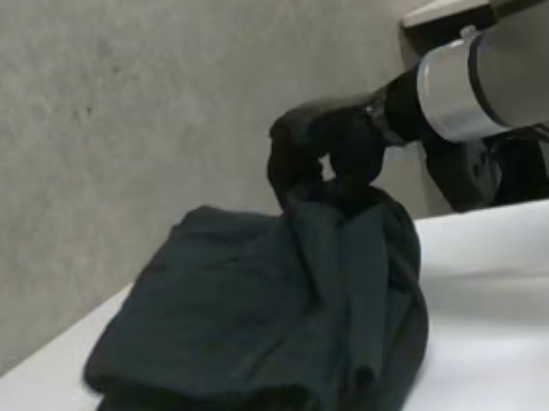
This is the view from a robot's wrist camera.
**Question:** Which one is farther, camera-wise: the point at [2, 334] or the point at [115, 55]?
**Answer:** The point at [115, 55] is farther.

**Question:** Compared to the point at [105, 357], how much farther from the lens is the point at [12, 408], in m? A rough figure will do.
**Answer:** Roughly 0.18m.

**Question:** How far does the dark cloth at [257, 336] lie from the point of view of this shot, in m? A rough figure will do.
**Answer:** Somewhere near 0.49m.

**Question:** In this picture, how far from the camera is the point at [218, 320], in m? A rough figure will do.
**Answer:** Maybe 0.51m.

